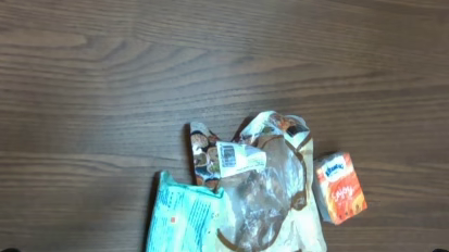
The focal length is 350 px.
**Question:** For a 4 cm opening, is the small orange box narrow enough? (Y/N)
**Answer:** N

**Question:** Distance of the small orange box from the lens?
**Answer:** approximately 41.4 cm

